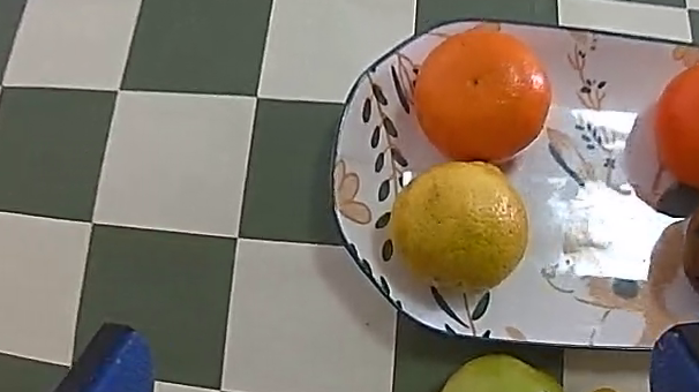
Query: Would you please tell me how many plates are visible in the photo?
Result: Just one plate.
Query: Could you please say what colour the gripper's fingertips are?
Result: The gripper's fingertips are dark blue.
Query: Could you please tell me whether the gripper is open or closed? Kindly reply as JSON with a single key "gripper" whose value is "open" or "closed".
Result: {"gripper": "open"}
Query: how wide the yellow citrus at (459, 223) is? Use a full sentence.
Result: The yellow citrus at (459, 223) is roughly 2.2 inches across.
